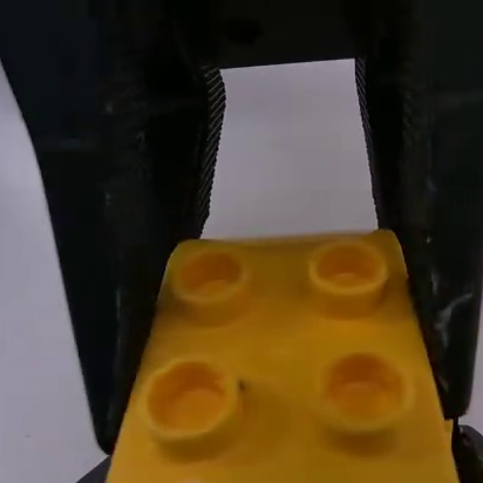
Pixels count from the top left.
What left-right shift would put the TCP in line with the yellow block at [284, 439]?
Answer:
0.3 cm to the left.
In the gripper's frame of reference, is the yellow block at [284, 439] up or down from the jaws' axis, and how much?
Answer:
3.7 cm up.
